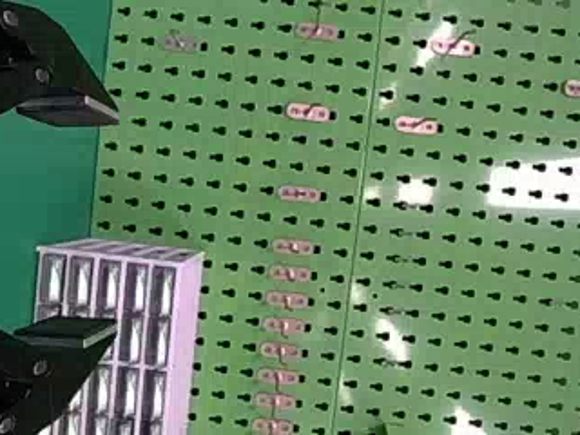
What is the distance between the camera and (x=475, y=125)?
722mm

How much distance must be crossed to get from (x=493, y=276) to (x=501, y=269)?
0.036 metres

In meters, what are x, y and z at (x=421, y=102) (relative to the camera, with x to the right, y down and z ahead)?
(0.241, -0.211, 0.720)

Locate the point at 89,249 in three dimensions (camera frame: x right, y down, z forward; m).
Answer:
(-0.310, 0.049, 0.600)

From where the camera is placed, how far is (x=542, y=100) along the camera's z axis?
0.720 meters

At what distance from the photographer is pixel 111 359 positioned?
1.914ft

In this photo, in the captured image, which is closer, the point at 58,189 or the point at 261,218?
the point at 58,189

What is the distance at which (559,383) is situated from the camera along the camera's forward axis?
760mm

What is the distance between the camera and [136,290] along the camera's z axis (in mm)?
577

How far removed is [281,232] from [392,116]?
0.967 ft

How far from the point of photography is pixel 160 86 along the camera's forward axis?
2.356 ft

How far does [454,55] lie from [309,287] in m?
0.503

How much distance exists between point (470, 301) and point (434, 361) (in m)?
0.132

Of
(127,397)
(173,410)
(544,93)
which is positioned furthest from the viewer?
(544,93)

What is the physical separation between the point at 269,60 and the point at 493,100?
1.374 ft

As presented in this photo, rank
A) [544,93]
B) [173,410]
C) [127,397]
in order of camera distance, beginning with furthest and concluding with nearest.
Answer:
[544,93], [173,410], [127,397]

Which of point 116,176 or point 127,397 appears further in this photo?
point 116,176

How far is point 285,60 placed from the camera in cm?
71.5

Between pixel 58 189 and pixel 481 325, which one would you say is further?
pixel 481 325

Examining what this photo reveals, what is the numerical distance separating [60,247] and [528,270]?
0.826m

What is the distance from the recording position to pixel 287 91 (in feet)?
2.358

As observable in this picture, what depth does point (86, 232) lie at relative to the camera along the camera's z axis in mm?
714

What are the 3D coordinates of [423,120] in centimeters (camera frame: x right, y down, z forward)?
(24.4, -17.8, 72.0)
